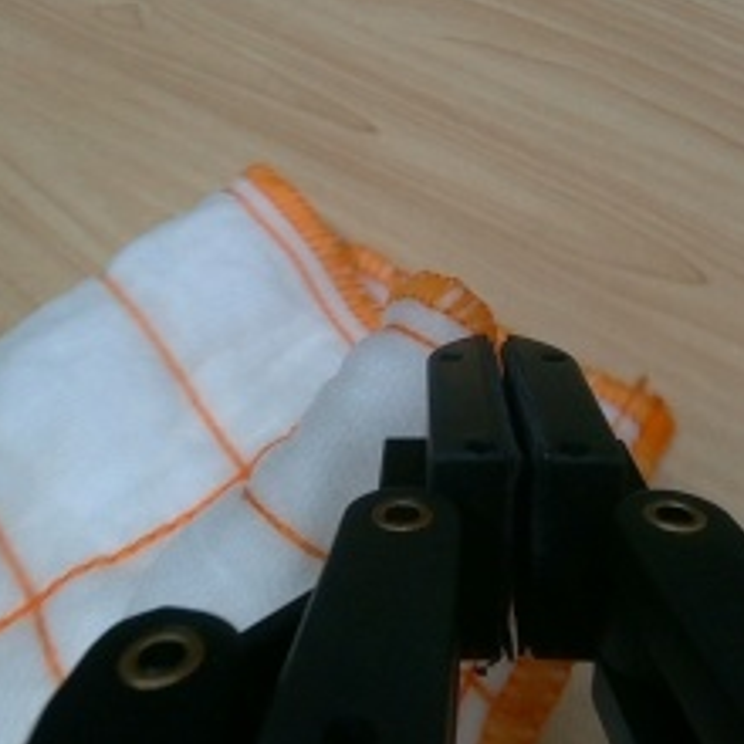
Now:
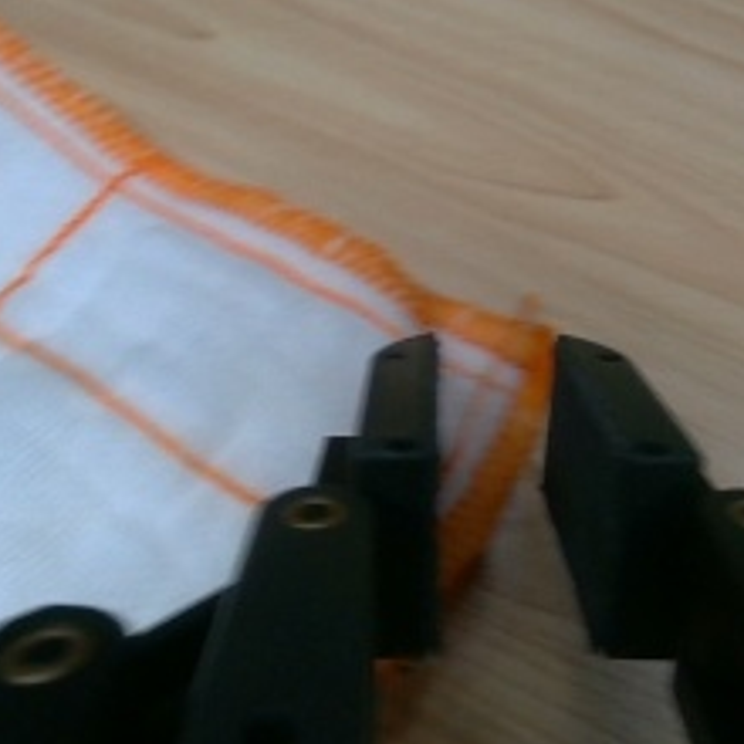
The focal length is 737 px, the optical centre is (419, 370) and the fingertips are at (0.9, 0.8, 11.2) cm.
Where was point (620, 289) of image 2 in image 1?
[713, 358]
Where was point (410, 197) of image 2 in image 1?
[540, 272]
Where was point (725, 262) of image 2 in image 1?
out of view
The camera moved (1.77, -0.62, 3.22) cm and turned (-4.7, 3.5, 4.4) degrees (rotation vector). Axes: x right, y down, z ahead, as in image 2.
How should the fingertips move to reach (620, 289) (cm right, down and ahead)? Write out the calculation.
Match in image 1: (713, 358)
Lens distortion: small
Corrected for the turn = (713, 358) rotated by (4.7, -3.5, -4.4) degrees = (660, 278)
Parallax in x = 660 - 620 = 40 px
Pixels from centre = 660 - 419 = 241 px
Depth = (focal length * move right - pixels from centre * move ahead) / parallax = (737 * 1.77 - 241 * 3.22) / 40 = (1304.49 - 776.02) / 40 = 528.47 / 40 = 13.2 cm
Right of the camera = (x - centre x) * depth / focal length = (620 - 419) * 13.2 / 737 = 3.6 cm
Down from the camera = (y - centre y) * depth / focal length = (289 - 370) * 13.2 / 737 = -1.5 cm
From the fingertips = (right, down, depth) - fingertips = (3.6, -1.5, 13.2) - (0.9, 0.8, 11.2) = (2.7, -2.3, 2.0) cm
Between the fingers? no
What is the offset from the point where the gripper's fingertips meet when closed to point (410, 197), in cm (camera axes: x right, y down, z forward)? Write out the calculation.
Match in image 1: (540, 272)
Lens distortion: small
Corrected for the turn = (540, 272) rotated by (4.7, -3.5, -4.4) degrees = (485, 203)
Parallax in x = 485 - 410 = 75 px
Pixels from centre = 485 - 419 = 66 px
Depth = (focal length * move right - pixels from centre * move ahead) / parallax = (737 * 1.77 - 66 * 3.22) / 75 = (1304.49 - 212.52) / 75 = 1091.97 / 75 = 14.6 cm
Right of the camera = (x - centre x) * depth / focal length = (410 - 419) * 14.6 / 737 = -0.2 cm
Down from the camera = (y - centre y) * depth / focal length = (197 - 370) * 14.6 / 737 = -3.4 cm
From the fingertips = (right, down, depth) - fingertips = (-0.2, -3.4, 14.6) - (0.9, 0.8, 11.2) = (-1.1, -4.2, 3.4) cm
Between the fingers? no
